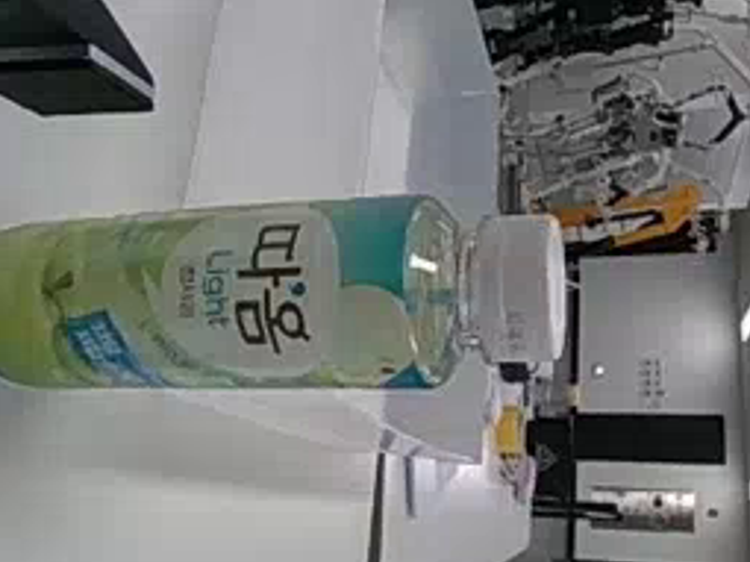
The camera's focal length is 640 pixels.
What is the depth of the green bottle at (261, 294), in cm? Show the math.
Real span ≈ 5.0 cm
Opposite edges: (261, 207), (261, 386)
Apparent span = 386 - 207 = 179 px
Distance = focal length × real span / apparent span = 640 × 5.0 / 179 = 17.9 cm
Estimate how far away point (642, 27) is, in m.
2.885
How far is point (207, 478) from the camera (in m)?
0.310
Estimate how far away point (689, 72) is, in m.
5.659
